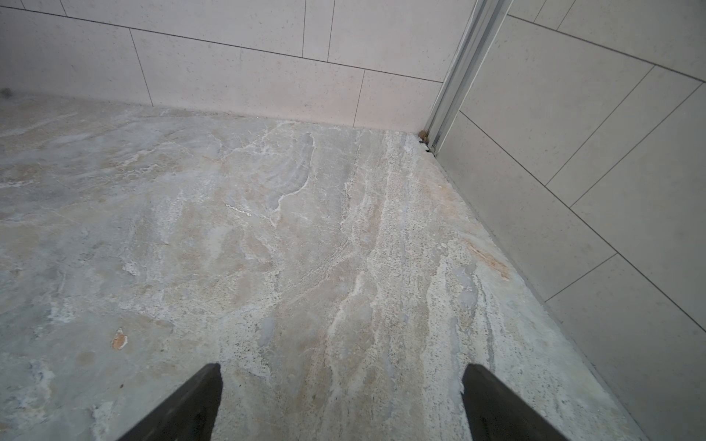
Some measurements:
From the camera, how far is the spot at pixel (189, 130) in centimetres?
31.3

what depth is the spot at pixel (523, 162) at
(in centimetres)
31.8

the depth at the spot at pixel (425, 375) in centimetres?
17.3

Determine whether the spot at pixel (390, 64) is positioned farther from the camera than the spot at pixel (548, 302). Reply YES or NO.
YES

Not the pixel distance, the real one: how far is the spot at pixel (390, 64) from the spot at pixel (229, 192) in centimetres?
30.9

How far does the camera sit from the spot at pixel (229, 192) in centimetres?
25.4

